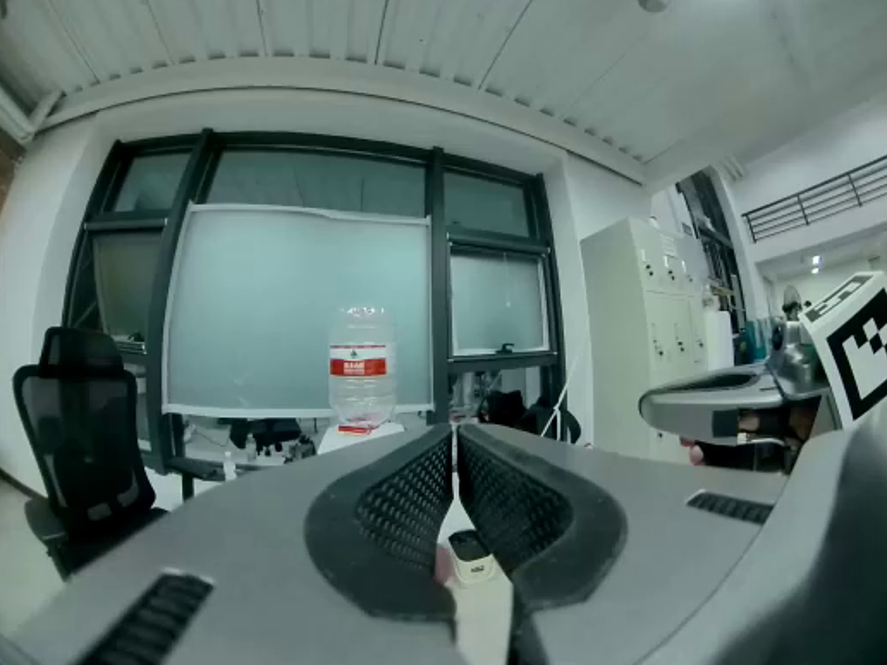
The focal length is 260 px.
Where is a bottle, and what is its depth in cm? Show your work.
Pixel: (361, 347)
Endpoints: (329, 368), (394, 368)
Size in the image = 394 - 329 = 65 px
Actual size ~ 21.3 cm
Distance = focal length * actual size / size in the image = 260 * 21.3 / 65 = 85.2 cm
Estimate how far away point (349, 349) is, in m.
0.78
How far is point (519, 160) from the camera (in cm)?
181.9
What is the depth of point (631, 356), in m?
1.24
